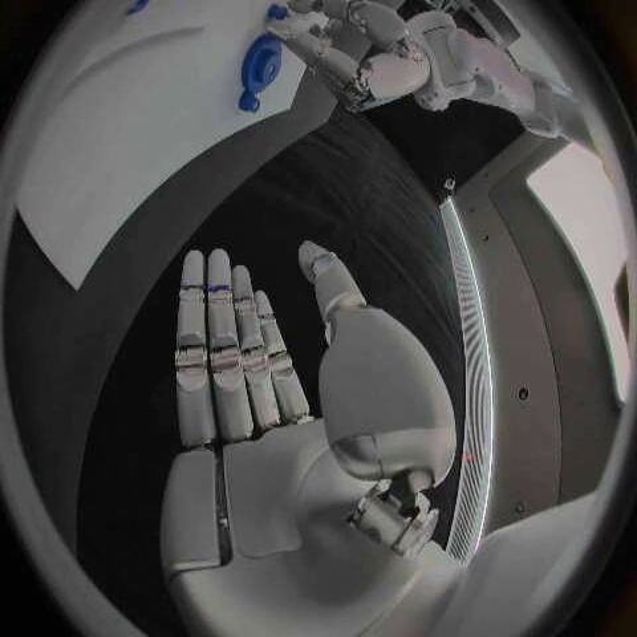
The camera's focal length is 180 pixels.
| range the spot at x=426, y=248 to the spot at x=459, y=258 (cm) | 106 |
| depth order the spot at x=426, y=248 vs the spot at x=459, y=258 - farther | spot at x=459, y=258 |
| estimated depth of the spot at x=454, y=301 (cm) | 154 |
